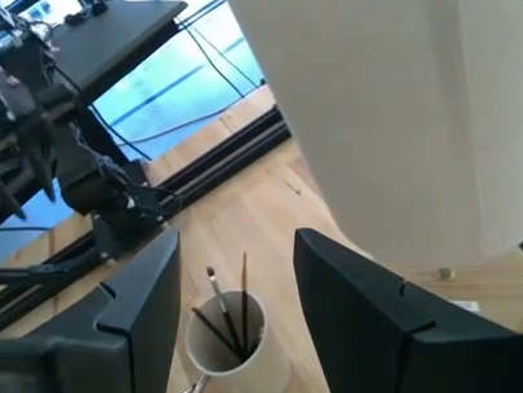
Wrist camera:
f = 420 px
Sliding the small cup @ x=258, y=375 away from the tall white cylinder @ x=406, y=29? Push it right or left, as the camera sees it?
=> left
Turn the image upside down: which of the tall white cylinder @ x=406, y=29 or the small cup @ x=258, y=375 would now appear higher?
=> the small cup
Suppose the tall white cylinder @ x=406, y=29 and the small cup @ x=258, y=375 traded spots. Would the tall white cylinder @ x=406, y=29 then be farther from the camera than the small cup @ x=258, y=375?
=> yes
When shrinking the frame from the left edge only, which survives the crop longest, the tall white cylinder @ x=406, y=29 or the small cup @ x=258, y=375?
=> the tall white cylinder
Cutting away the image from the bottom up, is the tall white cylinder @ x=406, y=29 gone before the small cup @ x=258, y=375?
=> no
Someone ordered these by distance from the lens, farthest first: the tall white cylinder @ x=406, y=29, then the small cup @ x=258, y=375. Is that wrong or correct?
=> wrong
